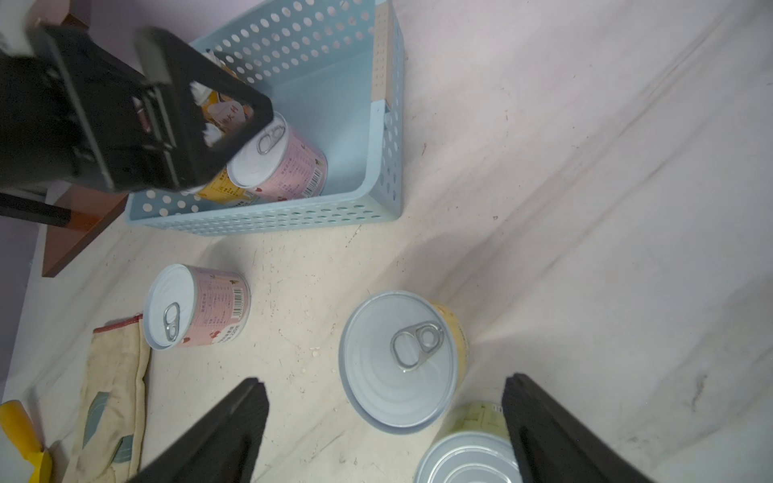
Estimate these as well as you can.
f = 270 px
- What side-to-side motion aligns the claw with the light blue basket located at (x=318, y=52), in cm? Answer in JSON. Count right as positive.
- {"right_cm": -7.7}
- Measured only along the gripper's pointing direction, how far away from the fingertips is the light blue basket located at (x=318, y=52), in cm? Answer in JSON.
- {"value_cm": 30.8}
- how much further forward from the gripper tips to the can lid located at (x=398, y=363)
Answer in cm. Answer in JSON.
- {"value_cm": 5.1}
